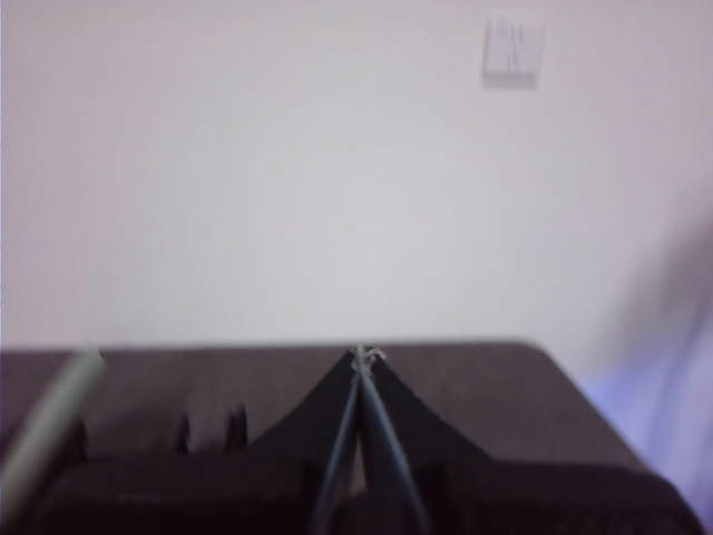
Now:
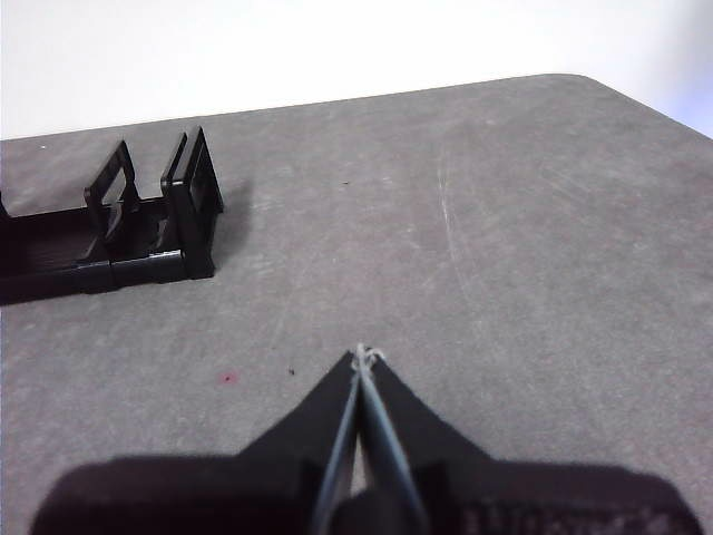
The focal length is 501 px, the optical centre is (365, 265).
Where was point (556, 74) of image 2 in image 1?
[520, 338]
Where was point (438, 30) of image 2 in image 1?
[428, 301]
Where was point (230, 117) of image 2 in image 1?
[258, 347]
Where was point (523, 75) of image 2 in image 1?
[493, 336]
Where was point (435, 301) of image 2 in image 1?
out of view
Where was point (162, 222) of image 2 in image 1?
hidden
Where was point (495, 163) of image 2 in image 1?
hidden
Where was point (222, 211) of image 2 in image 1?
hidden
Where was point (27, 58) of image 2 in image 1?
[109, 290]
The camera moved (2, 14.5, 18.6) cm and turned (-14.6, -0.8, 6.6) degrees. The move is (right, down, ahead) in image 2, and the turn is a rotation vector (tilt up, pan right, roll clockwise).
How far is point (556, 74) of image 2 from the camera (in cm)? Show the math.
In image 1: (520, 338)
Lens distortion: small
With the camera's turn undone = (520, 338) rotated by (14.6, 0.8, -6.6) degrees = (528, 191)
Parallax in y = 191 - 74 = 117 px
Pixels from centre = 191 - 265 = -74 px
Depth = (focal length × move down - pixels from centre × move ahead) / parallax = (501 × 14.5 - (-74) × 18.6) / 117 = (7264.5 - (-1376.4)) / 117 = 8640.9 / 117 = 73.9 cm
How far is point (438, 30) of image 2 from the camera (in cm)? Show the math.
In image 1: (428, 301)
Lens distortion: small
With the camera's turn undone = (428, 301) rotated by (14.6, 0.8, -6.6) degrees = (433, 164)
Parallax in y = 164 - 30 = 134 px
Pixels from centre = 164 - 265 = -101 px
Depth = (focal length × move down - pixels from centre × move ahead) / parallax = (501 × 14.5 - (-101) × 18.6) / 134 = (7264.5 - (-1878.6)) / 134 = 9143.1 / 134 = 68.2 cm
